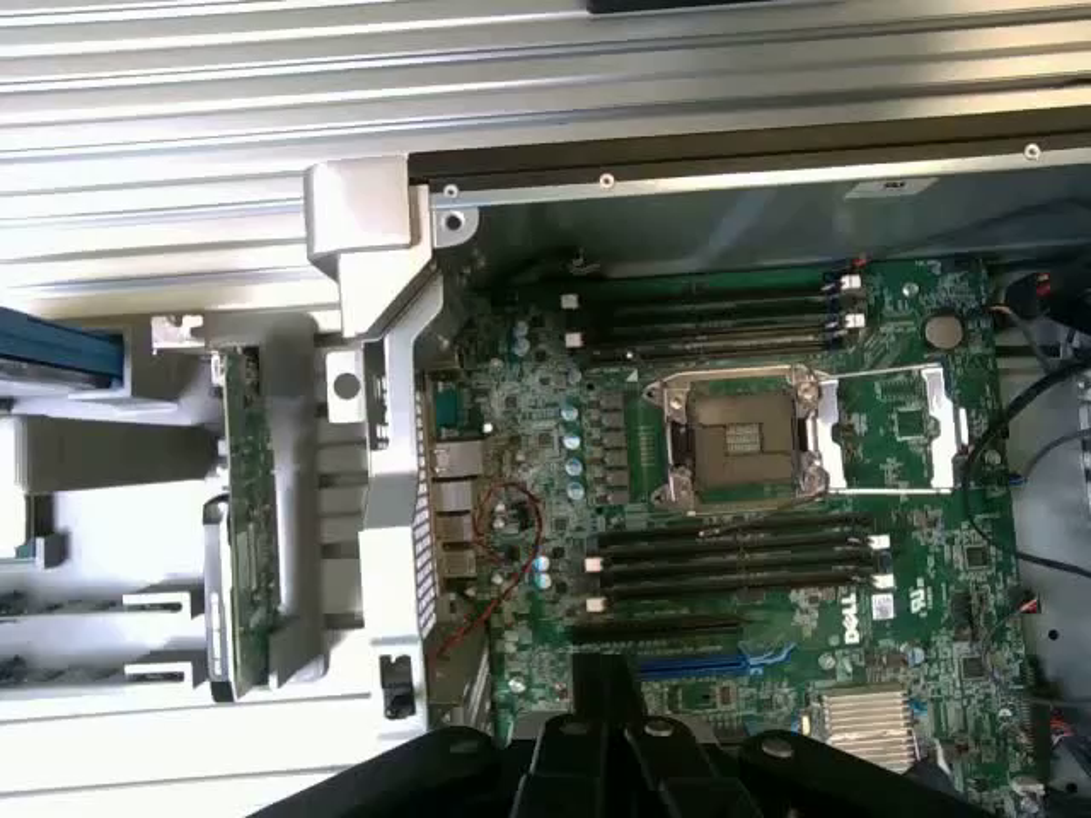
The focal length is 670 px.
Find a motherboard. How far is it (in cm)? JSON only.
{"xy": [887, 425], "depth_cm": 36.2}
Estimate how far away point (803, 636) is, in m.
0.357
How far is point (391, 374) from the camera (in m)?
0.227
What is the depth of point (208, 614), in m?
0.298
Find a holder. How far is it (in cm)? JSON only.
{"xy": [103, 460], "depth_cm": 28.2}
